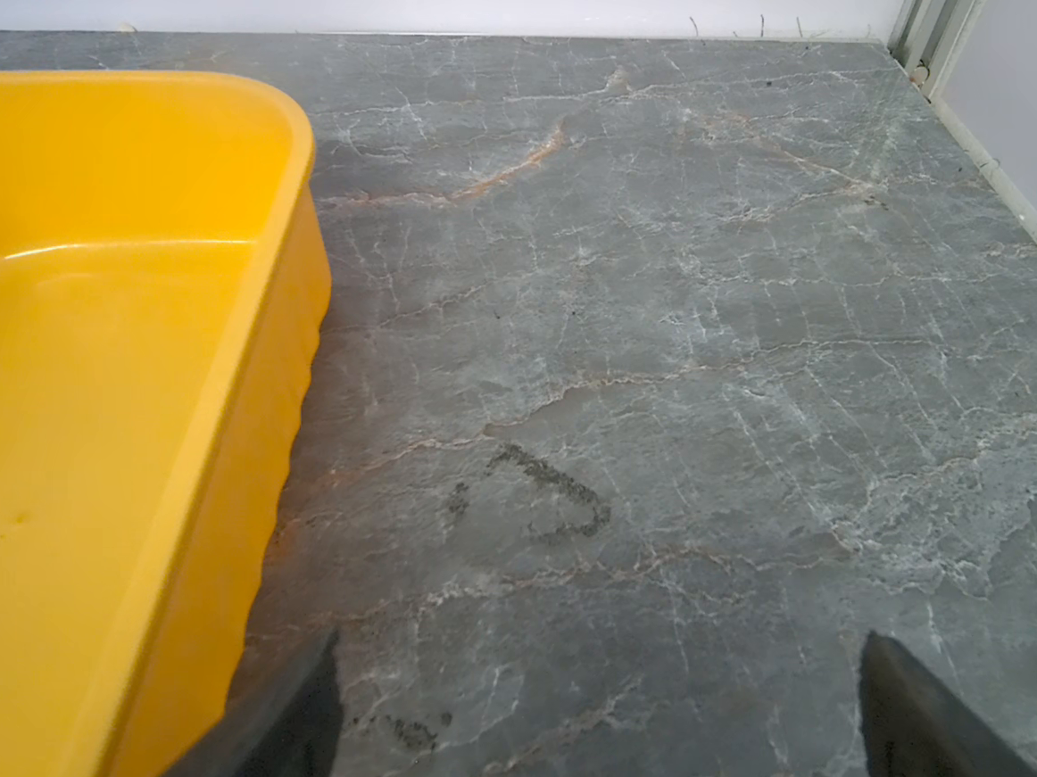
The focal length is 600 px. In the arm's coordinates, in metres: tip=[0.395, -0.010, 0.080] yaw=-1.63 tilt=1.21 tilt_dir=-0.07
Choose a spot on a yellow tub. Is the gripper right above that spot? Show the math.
Yellow tub: pixel (31, 285)
Going straight down, the gripper lands at: (585, 758)
Gap right in the picture ≈ -0.205 m
Gap up in the picture ≈ 0.136 m
Picture right, in the arm's axes = (cos(yaw), sin(yaw)) = (cos(-1.63), sin(-1.63)) = (-0.059, -0.998)
Picture up, in the arm's axes = (-sin(yaw), cos(yaw)) = (0.998, -0.059)
Move = gap right × picture right + gap up × picture up = -0.205 × (-0.059, -0.998) + 0.136 × (0.998, -0.059) = (0.148, 0.197) m
New position = tip + move = (0.395, -0.010) + (0.148, 0.197) = (0.543, 0.187) m
Distance to move = √(0.148² + 0.197²) = 0.246 m
Lined up (within 0.02 m)? 0.246 ≥ 0.02, so no
